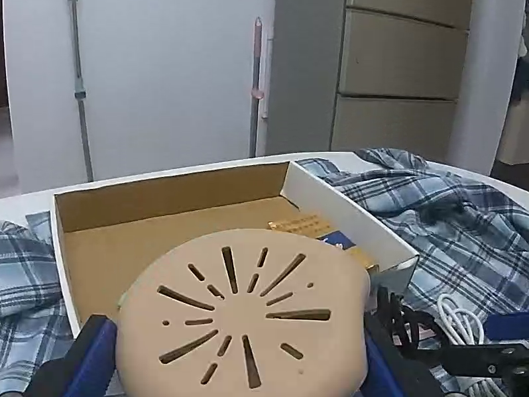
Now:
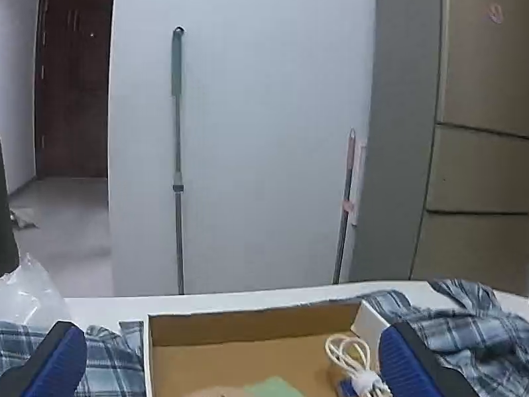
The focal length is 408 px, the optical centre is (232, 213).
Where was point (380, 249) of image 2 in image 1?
[294, 137]
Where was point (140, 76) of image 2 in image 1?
out of view
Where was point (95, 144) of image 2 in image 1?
out of view
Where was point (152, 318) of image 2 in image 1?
[59, 197]
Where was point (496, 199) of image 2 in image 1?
[412, 84]
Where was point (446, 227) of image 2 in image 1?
[362, 111]
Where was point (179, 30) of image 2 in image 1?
out of view
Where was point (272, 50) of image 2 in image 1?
out of view
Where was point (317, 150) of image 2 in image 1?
[221, 44]
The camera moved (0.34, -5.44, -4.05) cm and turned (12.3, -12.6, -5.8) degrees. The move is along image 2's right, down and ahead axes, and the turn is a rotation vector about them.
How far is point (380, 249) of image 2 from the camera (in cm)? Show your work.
Match in image 1: (294, 137)
Lens distortion: too large to triangulate
Depth by eye ~ 137.1 cm
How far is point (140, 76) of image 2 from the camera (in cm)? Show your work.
Match in image 1: out of view, so can't triangulate
Depth by eye ~ 132.4 cm
